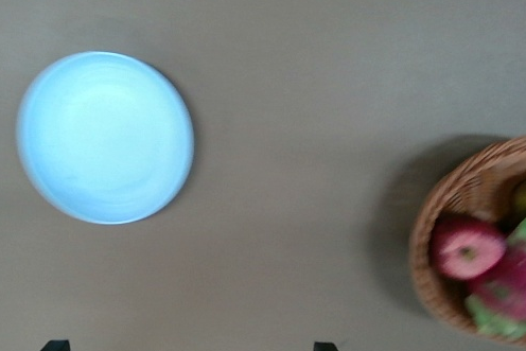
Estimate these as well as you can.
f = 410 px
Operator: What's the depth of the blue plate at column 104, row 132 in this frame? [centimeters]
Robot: 49.3
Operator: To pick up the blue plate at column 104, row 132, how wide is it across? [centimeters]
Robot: 20.8
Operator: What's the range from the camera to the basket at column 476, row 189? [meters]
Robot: 0.494
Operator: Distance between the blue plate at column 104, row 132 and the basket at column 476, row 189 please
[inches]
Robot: 17.9
